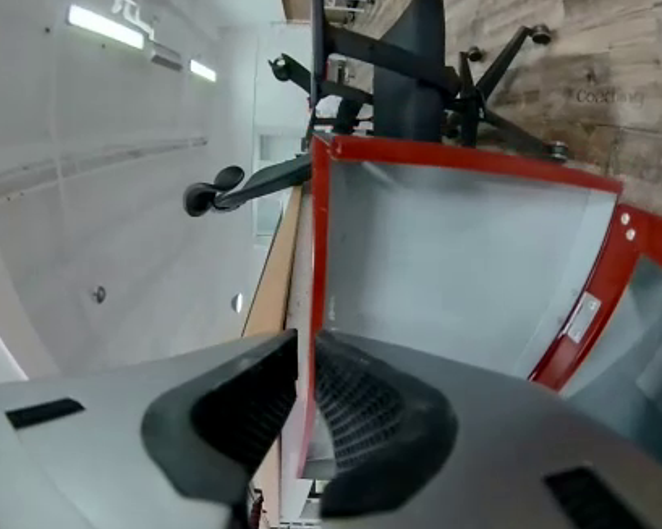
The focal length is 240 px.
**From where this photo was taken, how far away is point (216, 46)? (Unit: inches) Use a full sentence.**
Looking through the camera, point (216, 46) is about 148.9 in away.

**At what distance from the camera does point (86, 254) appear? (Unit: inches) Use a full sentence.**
Point (86, 254) appears at a camera distance of 89.7 in.

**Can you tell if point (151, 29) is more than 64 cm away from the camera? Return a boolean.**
True

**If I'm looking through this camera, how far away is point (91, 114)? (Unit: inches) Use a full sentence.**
Looking through the camera, point (91, 114) is about 70.2 in away.

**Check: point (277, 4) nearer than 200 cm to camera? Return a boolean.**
False

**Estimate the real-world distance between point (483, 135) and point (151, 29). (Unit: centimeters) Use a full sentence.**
The segment joining point (483, 135) and point (151, 29) has a length of 364.2 cm.

